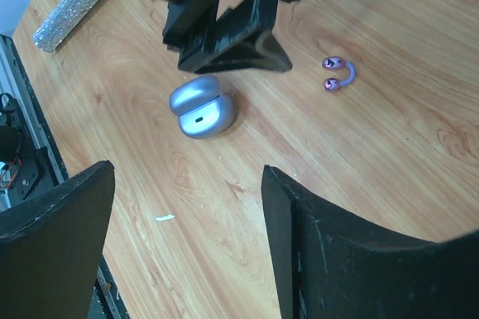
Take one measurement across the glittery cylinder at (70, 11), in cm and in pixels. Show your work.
Real size ≈ 3.8 cm
Edges: (59, 2), (79, 19)
Size in the image = √((79 - 59)² + (19 - 2)²) = 26 px
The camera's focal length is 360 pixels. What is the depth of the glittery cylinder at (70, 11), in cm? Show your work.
Depth = focal length · real size / size in the image = 360 · 3.8 / 26 = 52.6 cm
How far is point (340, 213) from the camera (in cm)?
9.1
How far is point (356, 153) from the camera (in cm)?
28.3
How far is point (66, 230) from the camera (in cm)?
9.7
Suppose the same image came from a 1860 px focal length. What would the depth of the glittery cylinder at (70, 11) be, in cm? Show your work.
Depth = focal length · real size / size in the image = 1860 · 3.8 / 26 = 271.8 cm
